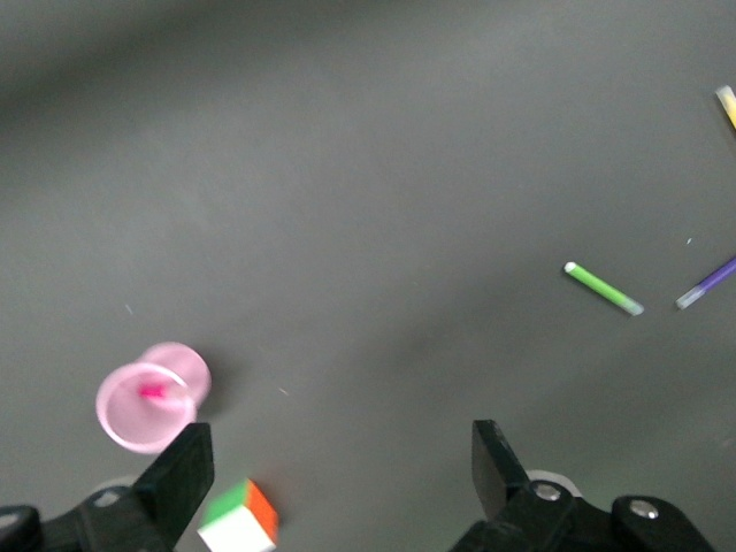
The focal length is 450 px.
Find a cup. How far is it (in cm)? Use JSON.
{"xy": [125, 418], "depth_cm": 46.6}
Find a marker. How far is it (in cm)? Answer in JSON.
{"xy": [604, 289], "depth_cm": 60.6}
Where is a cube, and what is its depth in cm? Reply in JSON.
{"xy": [242, 521], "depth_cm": 51.0}
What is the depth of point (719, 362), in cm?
66.2
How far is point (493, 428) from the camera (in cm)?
13.9
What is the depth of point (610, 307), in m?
0.623
